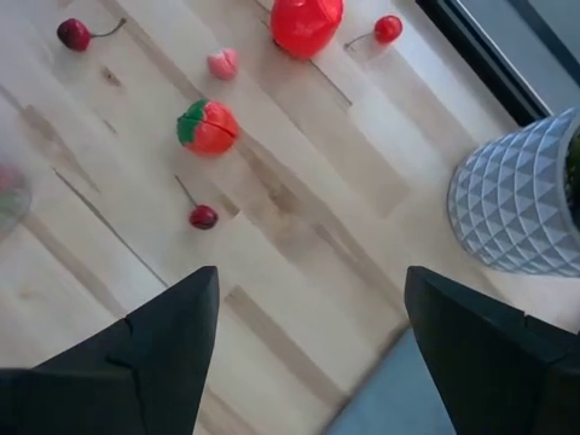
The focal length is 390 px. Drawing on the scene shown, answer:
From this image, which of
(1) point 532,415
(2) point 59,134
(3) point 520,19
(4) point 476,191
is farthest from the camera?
(3) point 520,19

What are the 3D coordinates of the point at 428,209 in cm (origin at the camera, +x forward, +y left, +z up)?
(37.7, -13.2, 0.8)

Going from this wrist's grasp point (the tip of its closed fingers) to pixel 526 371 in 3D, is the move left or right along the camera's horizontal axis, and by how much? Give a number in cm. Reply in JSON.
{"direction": "right", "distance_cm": 2.9}

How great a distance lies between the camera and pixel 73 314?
0.302 meters

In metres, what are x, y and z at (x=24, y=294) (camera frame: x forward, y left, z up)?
(0.296, 0.203, -0.059)

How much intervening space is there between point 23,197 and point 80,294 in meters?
0.087

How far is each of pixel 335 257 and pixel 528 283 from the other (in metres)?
0.206

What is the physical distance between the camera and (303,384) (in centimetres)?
33.7

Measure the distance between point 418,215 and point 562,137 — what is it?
0.136 m

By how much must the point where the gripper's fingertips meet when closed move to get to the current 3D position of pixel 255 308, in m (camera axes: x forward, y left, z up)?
(0.224, 0.038, -0.059)

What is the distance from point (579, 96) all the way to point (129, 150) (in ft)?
5.900

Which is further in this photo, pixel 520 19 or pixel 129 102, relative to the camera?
pixel 520 19

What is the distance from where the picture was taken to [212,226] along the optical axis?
319 millimetres

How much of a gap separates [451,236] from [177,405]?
1.166 feet

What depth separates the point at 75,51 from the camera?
319mm

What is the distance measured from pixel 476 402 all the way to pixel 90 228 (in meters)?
0.306

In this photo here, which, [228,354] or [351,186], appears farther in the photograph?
[351,186]

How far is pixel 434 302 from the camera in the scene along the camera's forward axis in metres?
0.091

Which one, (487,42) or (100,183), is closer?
(100,183)

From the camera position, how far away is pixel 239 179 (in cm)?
34.0

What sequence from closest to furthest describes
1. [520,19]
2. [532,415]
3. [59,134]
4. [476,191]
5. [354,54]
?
[532,415] < [59,134] < [476,191] < [354,54] < [520,19]

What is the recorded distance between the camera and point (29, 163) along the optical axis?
0.999 ft

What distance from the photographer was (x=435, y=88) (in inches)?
15.39

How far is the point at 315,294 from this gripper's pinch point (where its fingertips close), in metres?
0.242

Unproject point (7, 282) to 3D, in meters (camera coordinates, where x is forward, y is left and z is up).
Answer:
(0.294, 0.215, -0.049)

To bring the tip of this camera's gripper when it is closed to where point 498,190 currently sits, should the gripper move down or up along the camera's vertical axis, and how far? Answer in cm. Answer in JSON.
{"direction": "up", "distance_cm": 4.0}

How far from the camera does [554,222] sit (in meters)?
0.268
